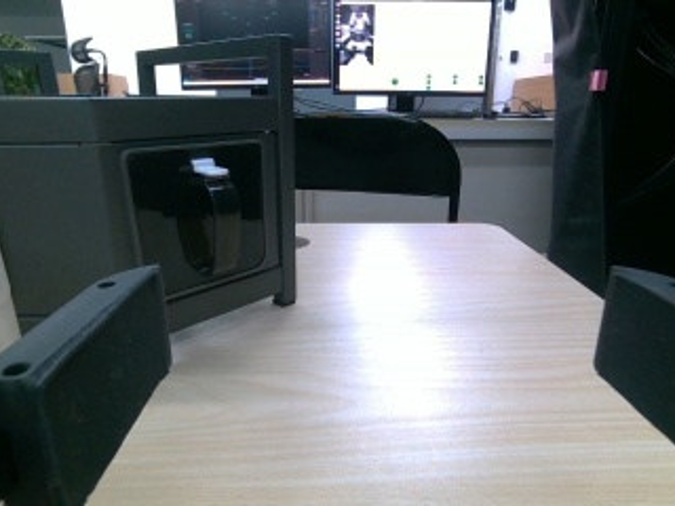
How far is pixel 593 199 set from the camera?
4.229 feet

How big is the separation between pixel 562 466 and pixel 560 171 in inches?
52.76

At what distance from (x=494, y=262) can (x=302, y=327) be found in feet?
0.689

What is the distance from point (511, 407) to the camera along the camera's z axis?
8.05 inches

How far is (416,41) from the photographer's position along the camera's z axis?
5.841 feet

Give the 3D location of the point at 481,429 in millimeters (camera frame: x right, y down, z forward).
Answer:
(60, 73, 191)

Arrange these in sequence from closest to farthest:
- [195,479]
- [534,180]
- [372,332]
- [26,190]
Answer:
[195,479]
[26,190]
[372,332]
[534,180]

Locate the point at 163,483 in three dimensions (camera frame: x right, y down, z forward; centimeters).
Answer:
(-6.1, 8.1, 16.1)

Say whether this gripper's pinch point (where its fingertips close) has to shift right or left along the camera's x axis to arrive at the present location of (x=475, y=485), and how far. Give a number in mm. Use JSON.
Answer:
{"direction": "right", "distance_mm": 40}

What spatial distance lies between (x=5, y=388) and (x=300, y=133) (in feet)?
3.229

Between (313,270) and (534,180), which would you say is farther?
(534,180)

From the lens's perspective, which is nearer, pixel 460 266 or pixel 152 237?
pixel 152 237

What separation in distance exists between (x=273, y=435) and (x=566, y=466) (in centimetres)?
11.2

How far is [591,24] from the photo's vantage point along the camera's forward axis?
3.927 ft

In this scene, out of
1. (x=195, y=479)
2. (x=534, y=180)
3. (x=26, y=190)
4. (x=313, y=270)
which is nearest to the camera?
(x=195, y=479)

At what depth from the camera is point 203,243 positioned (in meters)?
0.238

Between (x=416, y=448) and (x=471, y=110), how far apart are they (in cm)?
178.5

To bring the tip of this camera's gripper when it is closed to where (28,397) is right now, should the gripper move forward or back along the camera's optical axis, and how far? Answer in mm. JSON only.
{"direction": "back", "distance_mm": 55}

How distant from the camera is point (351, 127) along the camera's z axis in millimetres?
966

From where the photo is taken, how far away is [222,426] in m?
0.191

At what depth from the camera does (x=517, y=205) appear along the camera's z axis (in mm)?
1648

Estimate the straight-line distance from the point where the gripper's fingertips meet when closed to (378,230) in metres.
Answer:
0.405

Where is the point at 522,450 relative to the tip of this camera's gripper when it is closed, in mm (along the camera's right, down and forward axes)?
(63, 70, 65)

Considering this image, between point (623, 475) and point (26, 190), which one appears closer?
point (623, 475)

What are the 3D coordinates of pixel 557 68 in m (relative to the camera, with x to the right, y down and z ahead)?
(0.643, -0.539, 1.332)

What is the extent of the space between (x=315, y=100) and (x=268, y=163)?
1.846 metres

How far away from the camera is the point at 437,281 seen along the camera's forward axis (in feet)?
1.185
